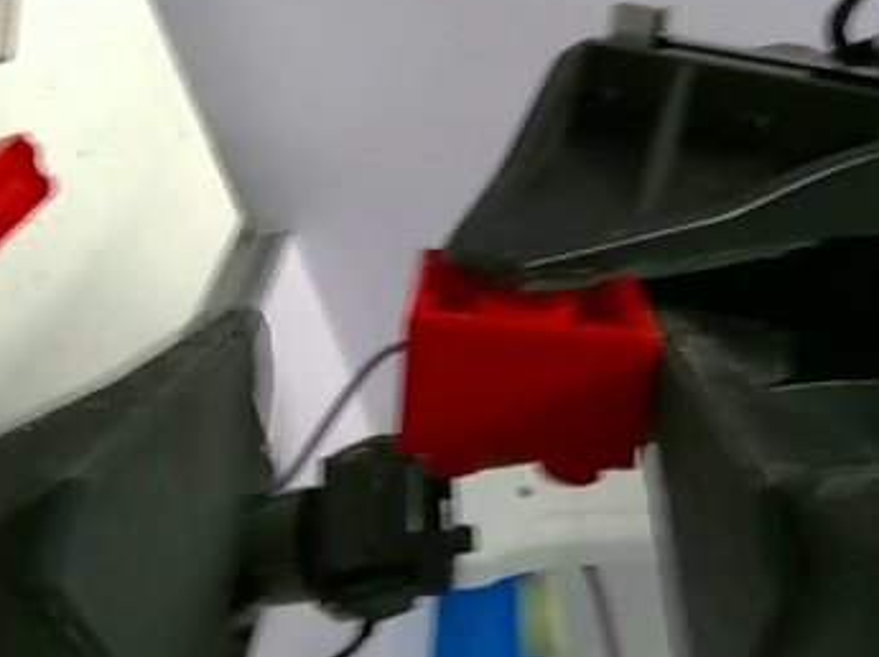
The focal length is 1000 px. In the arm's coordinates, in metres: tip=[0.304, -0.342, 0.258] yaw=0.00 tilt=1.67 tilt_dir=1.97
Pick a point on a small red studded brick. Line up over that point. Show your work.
Small red studded brick: at (531, 365)
Spot straight below the gripper: (449, 330)
Error right in the image ~ -0.004 m
Error up in the image ~ -0.020 m
Image right, in the arm's axes = (cos(yaw), sin(yaw)) = (cos(0.00), sin(0.00)) = (1.000, 0.000)
Image up, in the arm's axes = (-sin(yaw), cos(yaw)) = (0.000, 1.000)
Move = error right * image right + error up * image up = -0.004 * (1.000, 0.000) + (-0.020) * (0.000, 1.000) = (-0.004, -0.020) m
New position = tip + move = (0.304, -0.342) + (-0.004, -0.020) = (0.300, -0.362) m
Distance to move = sqrt((-0.004)**2 + (-0.020)**2) = 0.02040 m
Lined up before the move (within 0.02 m)? 0.02040 >= 0.02, so no
